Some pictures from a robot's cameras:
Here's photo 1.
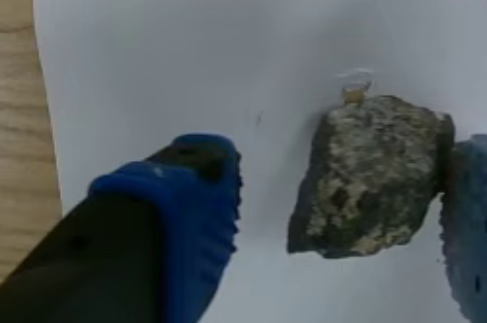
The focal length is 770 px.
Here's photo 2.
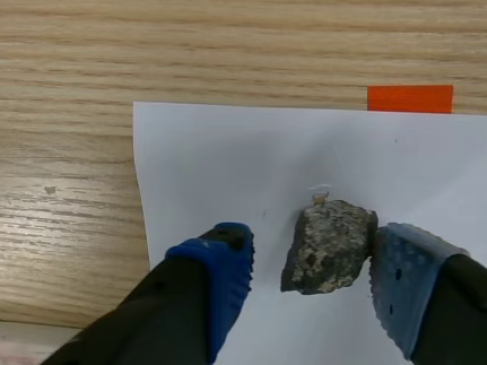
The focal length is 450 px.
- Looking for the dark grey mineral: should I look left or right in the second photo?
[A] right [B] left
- [A]
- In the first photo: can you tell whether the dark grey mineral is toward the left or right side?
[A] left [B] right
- [B]
